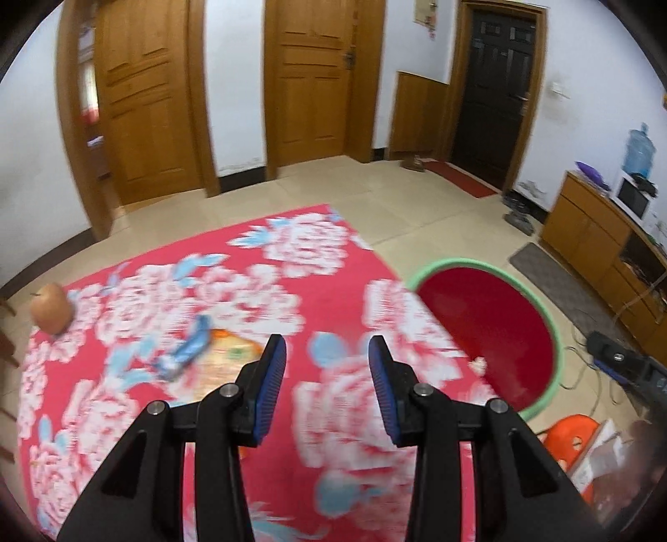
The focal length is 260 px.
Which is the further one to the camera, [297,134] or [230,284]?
[297,134]

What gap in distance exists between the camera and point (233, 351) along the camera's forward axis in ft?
0.629

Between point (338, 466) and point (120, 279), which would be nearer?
point (338, 466)

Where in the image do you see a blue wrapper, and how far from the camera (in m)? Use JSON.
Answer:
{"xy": [188, 355], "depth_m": 0.196}

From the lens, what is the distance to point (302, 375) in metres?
0.204

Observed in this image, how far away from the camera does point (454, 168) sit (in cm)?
231.5

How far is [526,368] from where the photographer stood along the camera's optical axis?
0.286 metres

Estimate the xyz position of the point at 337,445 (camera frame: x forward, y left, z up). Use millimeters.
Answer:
(161, -5, -126)

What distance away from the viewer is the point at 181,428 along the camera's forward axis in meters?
0.060

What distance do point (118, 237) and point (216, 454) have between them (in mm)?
1848

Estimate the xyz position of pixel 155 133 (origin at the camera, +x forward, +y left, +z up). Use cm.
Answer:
(127.8, 123.1, 100.1)

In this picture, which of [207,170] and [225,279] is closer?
[225,279]

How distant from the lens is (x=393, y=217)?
4.789ft

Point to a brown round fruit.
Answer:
[50, 309]

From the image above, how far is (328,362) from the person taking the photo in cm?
21.4

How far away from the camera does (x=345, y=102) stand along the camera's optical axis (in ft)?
6.228

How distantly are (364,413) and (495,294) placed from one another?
300 millimetres

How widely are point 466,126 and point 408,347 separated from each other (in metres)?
2.823

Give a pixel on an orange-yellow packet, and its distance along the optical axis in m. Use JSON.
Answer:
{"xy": [234, 355], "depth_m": 0.189}

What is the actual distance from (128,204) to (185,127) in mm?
810
